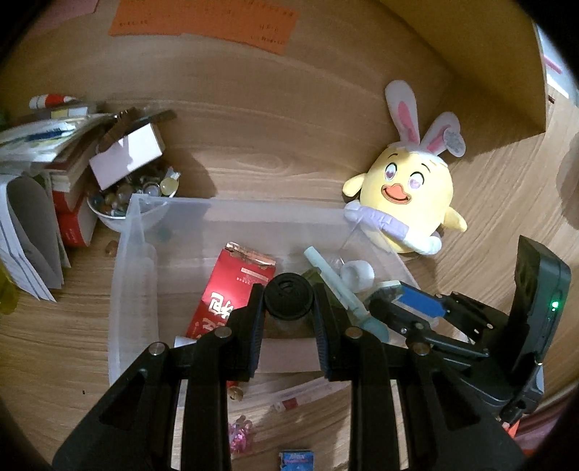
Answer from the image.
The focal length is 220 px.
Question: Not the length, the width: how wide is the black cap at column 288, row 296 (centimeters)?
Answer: about 2.5 cm

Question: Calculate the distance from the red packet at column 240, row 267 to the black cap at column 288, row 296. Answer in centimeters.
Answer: about 9.8 cm

